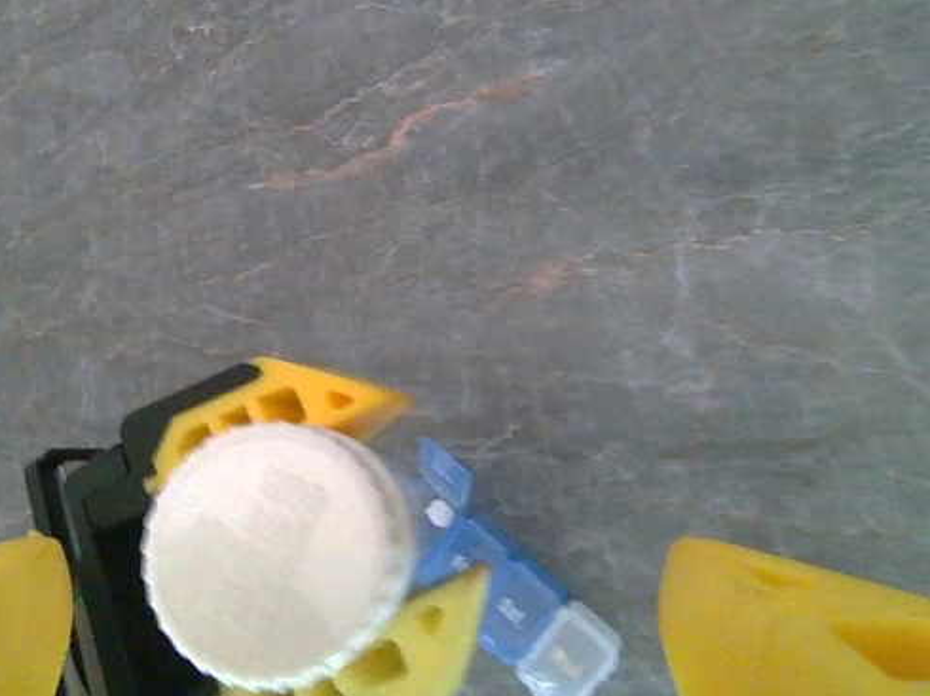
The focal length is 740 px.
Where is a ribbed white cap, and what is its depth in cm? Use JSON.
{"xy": [276, 549], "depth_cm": 11.5}
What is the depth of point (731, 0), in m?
0.33
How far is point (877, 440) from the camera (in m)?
0.29
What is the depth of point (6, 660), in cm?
7.8
